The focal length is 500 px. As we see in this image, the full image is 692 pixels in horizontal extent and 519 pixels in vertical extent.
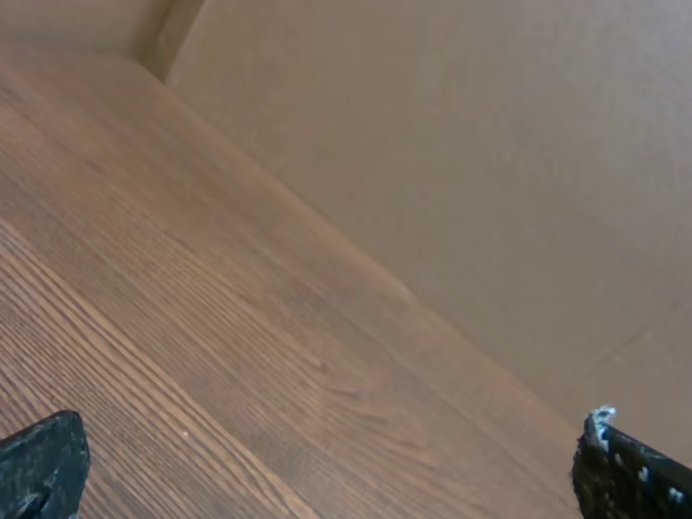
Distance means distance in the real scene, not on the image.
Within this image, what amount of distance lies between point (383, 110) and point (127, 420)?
46.2 centimetres

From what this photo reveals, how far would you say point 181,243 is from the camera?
0.430 metres

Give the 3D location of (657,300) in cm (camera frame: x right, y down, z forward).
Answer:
(34.7, 4.6, 56.1)

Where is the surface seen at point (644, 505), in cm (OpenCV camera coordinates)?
(4.5, 3.7, 7.5)

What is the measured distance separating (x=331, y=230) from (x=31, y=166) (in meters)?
0.339

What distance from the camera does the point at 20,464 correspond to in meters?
0.074

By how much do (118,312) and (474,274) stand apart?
1.395ft

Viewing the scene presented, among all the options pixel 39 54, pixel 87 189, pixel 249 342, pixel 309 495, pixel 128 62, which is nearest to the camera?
pixel 309 495

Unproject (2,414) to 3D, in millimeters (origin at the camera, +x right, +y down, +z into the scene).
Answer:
(-166, 75, 236)

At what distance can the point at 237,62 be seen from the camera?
2.155 feet

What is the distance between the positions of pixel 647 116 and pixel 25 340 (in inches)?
22.97

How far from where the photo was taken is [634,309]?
0.571m

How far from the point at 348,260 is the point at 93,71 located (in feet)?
1.244

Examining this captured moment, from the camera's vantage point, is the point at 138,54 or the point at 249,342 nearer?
the point at 249,342

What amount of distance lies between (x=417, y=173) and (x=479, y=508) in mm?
375

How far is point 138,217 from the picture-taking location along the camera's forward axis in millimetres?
422

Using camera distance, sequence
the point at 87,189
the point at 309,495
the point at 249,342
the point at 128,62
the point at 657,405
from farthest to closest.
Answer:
the point at 128,62
the point at 657,405
the point at 87,189
the point at 249,342
the point at 309,495

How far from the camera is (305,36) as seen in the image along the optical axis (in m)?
0.619

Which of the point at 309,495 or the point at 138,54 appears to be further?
the point at 138,54

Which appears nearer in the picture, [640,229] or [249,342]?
[249,342]

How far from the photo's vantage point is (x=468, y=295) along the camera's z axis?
0.629m

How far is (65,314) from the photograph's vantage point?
0.303 metres

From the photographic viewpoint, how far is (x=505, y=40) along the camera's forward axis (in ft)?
1.799
